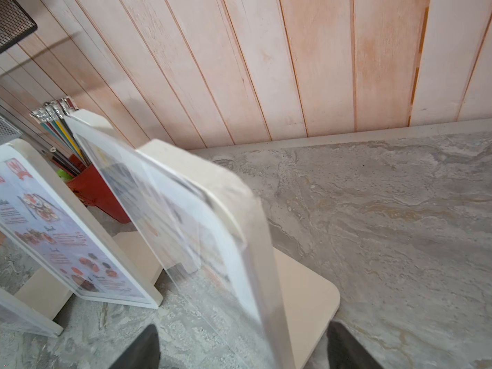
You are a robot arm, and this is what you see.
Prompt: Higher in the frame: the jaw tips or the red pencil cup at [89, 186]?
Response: the red pencil cup at [89, 186]

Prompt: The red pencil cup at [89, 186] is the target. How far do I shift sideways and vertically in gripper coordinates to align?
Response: left 0.240 metres, down 0.047 metres

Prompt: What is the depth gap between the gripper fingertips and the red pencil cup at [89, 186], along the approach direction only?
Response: 0.263 metres

